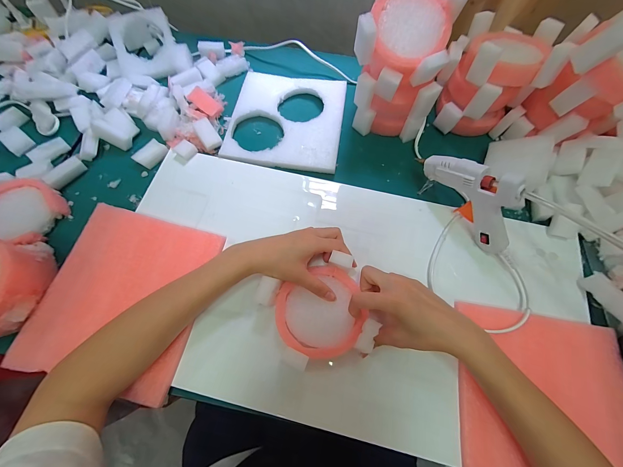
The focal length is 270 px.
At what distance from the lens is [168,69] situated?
1.540 ft

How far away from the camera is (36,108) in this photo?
418 mm

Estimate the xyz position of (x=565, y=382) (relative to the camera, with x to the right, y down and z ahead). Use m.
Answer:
(0.271, 0.159, 0.284)

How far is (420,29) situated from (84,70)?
0.528m

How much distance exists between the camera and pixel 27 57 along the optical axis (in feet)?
1.505

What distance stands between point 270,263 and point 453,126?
0.361 meters

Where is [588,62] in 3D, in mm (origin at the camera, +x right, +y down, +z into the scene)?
(304, -187, 291)

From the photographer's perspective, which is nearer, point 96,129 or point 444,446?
point 444,446

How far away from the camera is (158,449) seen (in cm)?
88.7

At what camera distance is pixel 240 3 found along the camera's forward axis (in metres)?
0.570

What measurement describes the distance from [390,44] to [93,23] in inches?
20.33

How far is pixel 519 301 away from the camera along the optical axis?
1.061ft

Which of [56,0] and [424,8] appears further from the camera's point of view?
[56,0]

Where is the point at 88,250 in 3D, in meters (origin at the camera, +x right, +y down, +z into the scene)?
(-0.276, 0.021, 0.329)

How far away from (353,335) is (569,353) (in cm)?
23.9

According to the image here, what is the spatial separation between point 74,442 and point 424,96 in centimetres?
49.8

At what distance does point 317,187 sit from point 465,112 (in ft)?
0.811

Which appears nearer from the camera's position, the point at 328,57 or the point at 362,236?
the point at 362,236

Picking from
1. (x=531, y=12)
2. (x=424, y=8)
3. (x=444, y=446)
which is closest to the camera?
(x=444, y=446)

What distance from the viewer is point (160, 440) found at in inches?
35.35

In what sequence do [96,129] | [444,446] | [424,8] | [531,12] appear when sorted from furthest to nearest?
[531,12] > [96,129] > [424,8] > [444,446]

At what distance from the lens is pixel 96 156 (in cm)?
40.9

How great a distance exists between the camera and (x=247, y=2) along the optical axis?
56.6cm
